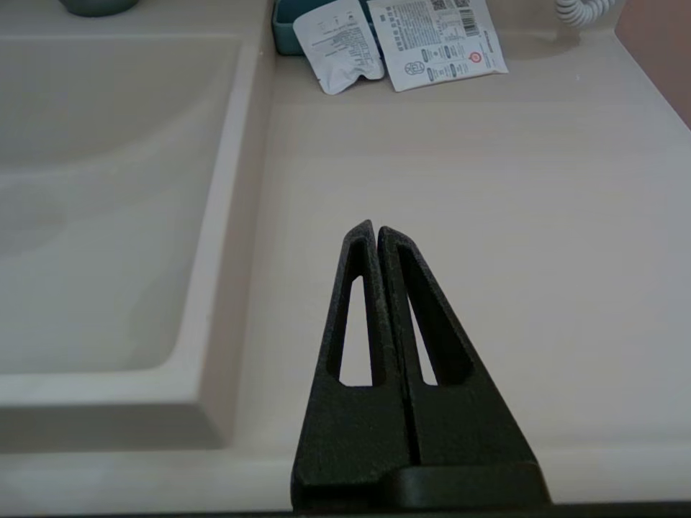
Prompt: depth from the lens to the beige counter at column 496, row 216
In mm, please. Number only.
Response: 345

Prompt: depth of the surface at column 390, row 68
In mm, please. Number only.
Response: 438

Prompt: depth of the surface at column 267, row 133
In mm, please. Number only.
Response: 402

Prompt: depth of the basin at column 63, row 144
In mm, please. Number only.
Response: 441

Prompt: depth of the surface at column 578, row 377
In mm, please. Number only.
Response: 268

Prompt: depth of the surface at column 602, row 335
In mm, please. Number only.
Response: 284

